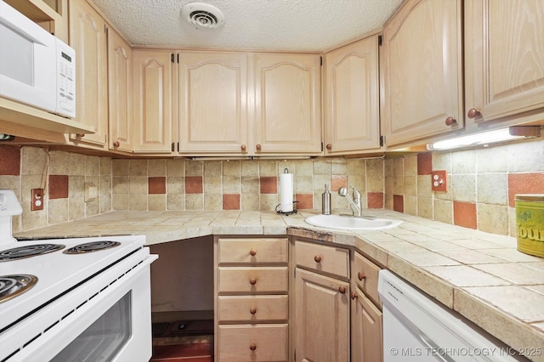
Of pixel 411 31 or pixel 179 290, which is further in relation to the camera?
pixel 179 290

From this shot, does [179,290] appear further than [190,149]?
Yes

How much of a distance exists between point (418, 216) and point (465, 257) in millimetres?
810

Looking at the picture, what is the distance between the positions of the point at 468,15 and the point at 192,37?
1.38 metres

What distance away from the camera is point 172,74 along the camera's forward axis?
5.06 ft

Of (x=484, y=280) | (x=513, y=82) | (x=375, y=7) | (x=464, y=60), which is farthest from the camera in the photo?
(x=375, y=7)

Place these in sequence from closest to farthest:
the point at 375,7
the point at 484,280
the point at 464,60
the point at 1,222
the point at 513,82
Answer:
the point at 484,280 → the point at 513,82 → the point at 464,60 → the point at 1,222 → the point at 375,7

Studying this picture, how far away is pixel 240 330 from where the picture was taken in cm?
127

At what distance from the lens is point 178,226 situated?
127 centimetres

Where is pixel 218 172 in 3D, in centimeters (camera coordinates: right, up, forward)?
(-43, 7, 183)

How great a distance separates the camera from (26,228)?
3.79 feet

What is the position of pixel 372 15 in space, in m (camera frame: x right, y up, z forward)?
(0.55, 0.90, 1.26)

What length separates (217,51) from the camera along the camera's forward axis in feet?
5.12

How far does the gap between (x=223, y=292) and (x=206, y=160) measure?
974 millimetres

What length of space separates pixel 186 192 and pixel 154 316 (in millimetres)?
1026

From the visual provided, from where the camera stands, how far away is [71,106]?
2.81 ft

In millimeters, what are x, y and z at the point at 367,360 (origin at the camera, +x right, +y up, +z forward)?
(392, -737, 949)

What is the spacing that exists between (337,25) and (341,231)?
1167 millimetres

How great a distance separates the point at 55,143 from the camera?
1.01 metres

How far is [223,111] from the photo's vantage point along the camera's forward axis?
1.56 meters

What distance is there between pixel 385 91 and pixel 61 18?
160 cm

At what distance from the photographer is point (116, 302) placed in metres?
0.80
